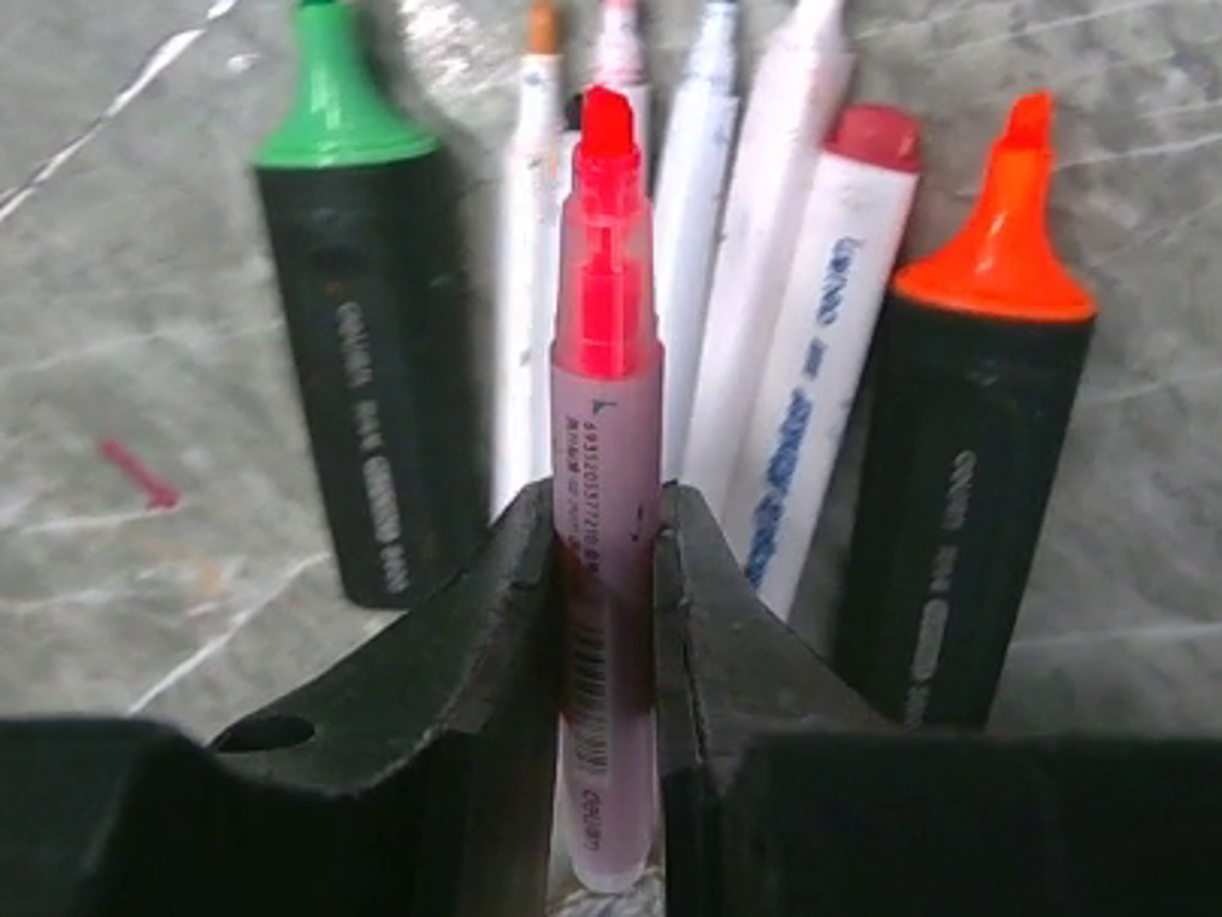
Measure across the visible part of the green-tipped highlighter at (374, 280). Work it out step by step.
Real size ≈ 2.7 cm
Edges: (283, 298), (464, 264)
Size in pixels = √((464 - 283)² + (298 - 264)²) = 184 px
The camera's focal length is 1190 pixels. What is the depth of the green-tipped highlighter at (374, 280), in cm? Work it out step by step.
Distance from the camera = focal length · real size / size in pixels = 1190 · 2.7 / 184 = 17.5 cm
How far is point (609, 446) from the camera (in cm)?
11.8
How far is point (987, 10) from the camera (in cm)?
15.9
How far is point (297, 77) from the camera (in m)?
0.177
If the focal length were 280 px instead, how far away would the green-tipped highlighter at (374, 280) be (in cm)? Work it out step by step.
Distance from the camera = focal length · real size / size in pixels = 280 · 2.7 / 184 = 4.1 cm
